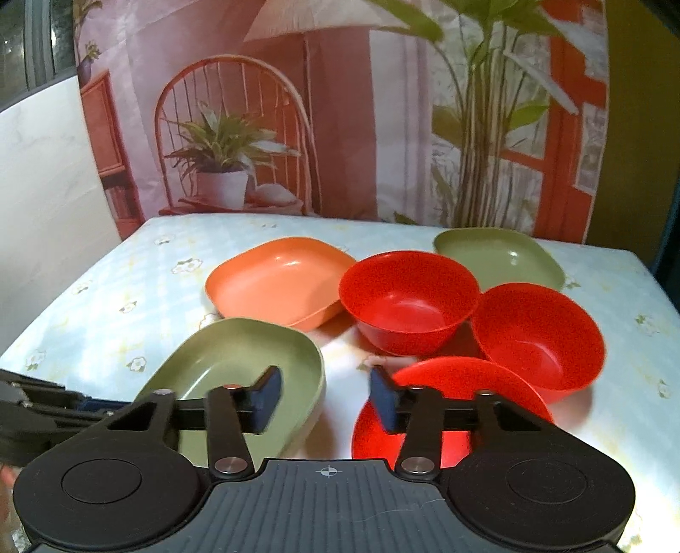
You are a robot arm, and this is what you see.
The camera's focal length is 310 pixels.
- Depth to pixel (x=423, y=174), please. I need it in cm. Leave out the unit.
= 48.0
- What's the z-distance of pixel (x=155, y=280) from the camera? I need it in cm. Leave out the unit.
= 39.7
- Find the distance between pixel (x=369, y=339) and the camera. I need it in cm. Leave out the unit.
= 24.3
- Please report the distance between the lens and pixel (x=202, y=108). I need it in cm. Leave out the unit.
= 52.9
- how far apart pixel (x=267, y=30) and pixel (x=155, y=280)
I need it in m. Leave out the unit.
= 0.454
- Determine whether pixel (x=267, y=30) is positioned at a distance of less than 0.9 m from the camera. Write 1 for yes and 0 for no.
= 1
